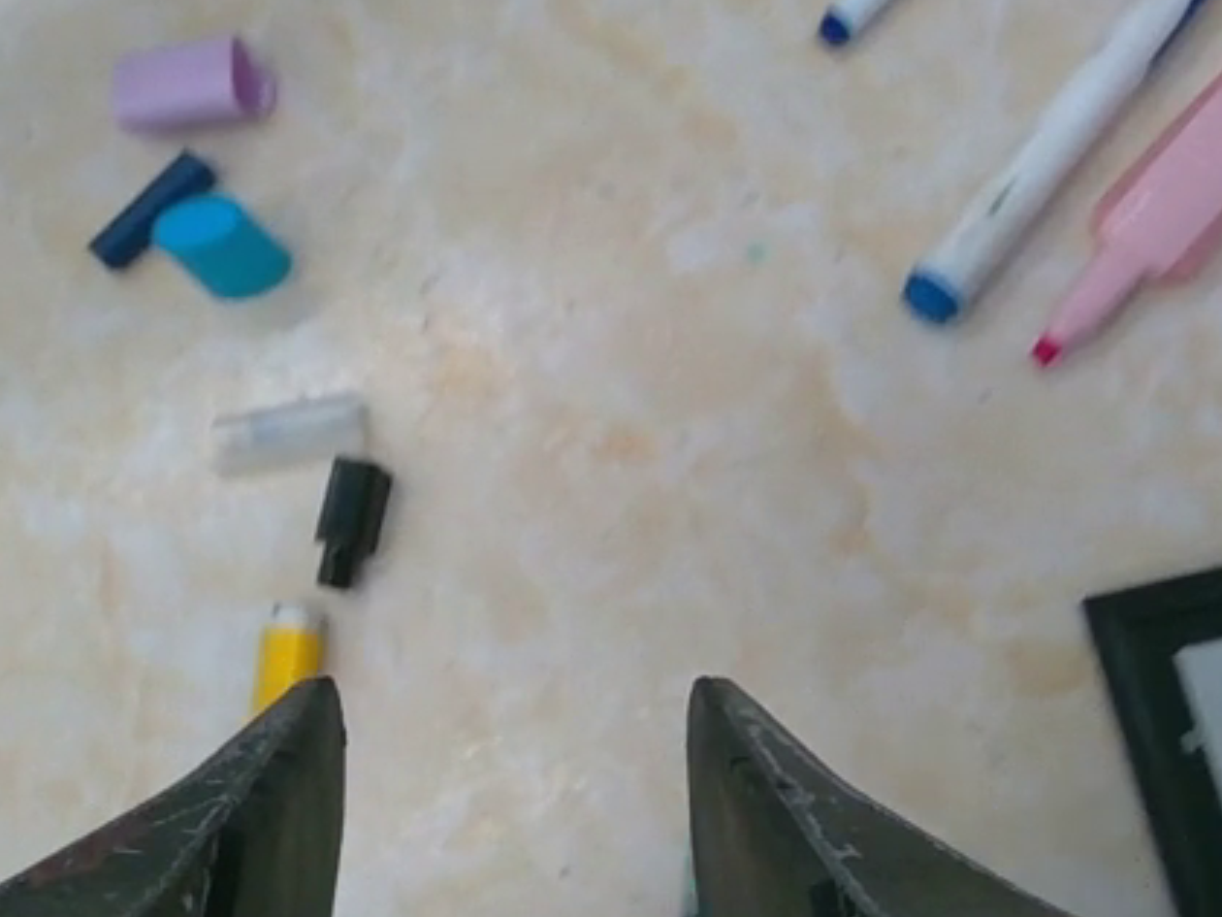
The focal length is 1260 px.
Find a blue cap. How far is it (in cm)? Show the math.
Location: (210, 237)
Edges: (178, 204), (264, 290)
Span in the image = √((264 - 178)² + (290 - 204)²) = 122 px
True span ≈ 3.2 cm
Depth = focal length × true span / span in the image = 1260 × 3.2 / 122 = 33.0 cm
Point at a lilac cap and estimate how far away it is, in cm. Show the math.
Location: (184, 85)
Edges: (115, 97), (267, 72)
Span in the image = √((267 - 115)² + (97 - 72)²) = 154 px
True span ≈ 4.4 cm
Depth = focal length × true span / span in the image = 1260 × 4.4 / 154 = 36.0 cm
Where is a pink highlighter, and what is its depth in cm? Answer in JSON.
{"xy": [1179, 202], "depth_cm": 28.8}
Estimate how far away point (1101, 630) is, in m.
0.263
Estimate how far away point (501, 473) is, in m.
0.323
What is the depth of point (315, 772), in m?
0.124
